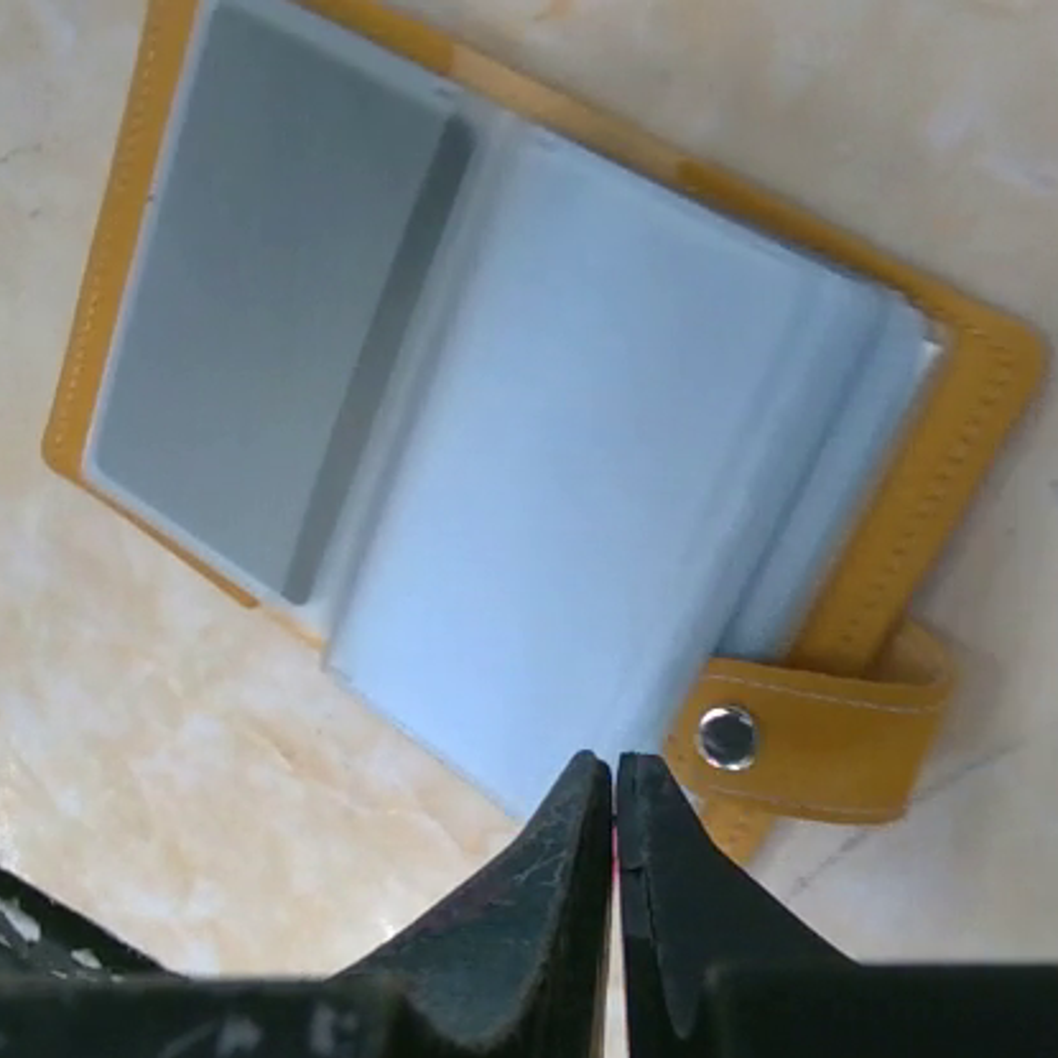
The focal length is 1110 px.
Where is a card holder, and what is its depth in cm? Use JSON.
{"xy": [539, 414], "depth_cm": 16.6}
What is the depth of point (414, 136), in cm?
17.1
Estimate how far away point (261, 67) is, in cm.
18.2
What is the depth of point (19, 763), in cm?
25.0
